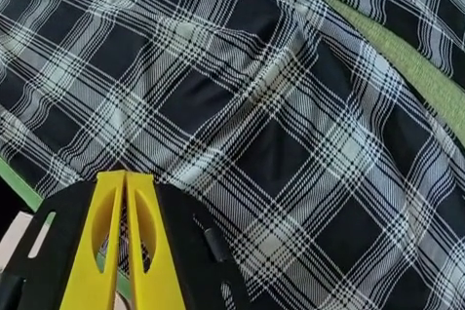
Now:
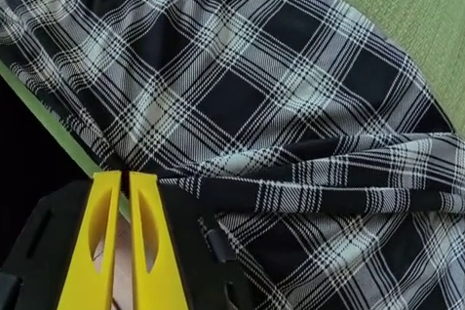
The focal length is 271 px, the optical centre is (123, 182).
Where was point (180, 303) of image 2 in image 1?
on the gripper
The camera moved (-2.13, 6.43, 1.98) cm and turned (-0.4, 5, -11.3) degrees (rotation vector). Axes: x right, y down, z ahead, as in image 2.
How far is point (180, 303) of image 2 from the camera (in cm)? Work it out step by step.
In image 1: it moves with the camera, so can't triangulate
Depth by eye ≈ 6.7 cm
